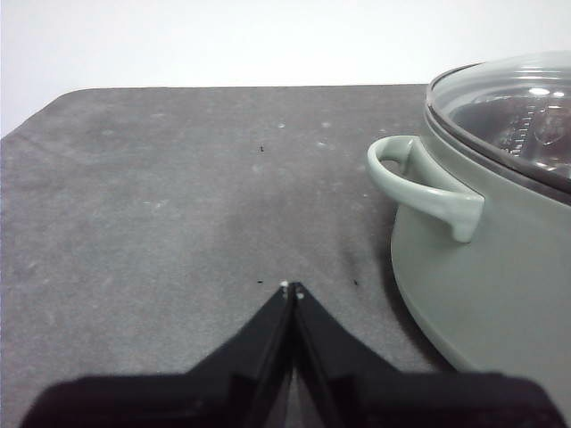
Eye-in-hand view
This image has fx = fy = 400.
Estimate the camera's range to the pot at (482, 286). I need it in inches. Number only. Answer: 7.8
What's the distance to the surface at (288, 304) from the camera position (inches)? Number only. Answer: 4.4
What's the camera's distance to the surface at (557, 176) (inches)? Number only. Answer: 6.3
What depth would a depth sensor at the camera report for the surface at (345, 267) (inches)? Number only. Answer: 12.8
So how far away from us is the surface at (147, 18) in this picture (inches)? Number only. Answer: 26.8
